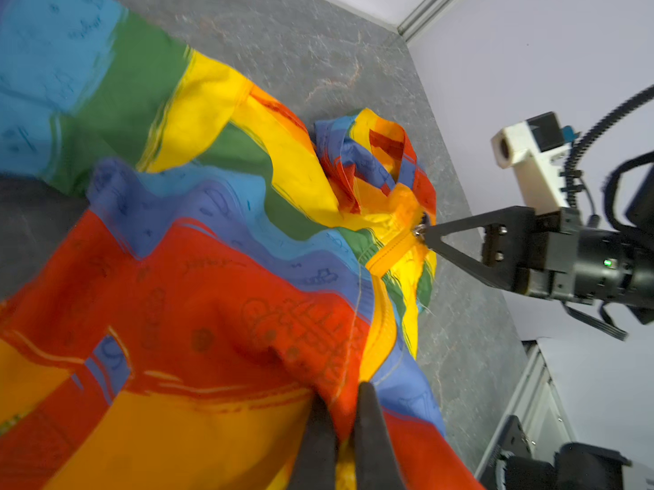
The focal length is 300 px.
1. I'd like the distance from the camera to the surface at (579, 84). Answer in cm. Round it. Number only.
52
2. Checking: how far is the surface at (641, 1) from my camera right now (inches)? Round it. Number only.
18
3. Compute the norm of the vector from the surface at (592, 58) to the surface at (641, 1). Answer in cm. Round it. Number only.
9
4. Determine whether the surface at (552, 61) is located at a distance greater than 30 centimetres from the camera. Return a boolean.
True
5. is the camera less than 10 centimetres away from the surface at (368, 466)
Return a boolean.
True
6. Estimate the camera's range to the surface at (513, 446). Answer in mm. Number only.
474
